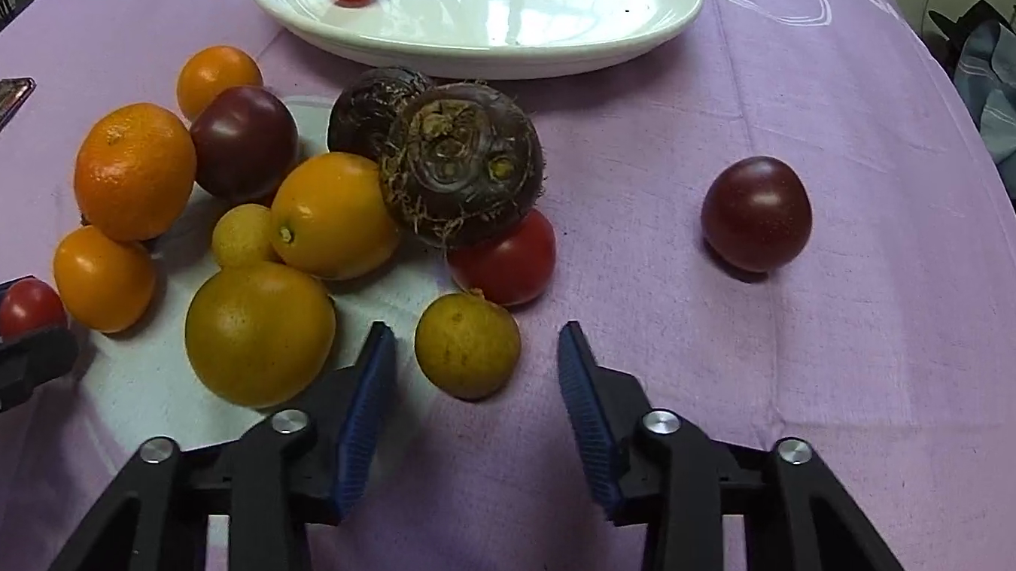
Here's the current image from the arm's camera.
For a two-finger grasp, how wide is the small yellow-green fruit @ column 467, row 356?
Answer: Something like 2.8 cm.
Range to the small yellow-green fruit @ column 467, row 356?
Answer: Somewhere near 10.7 cm.
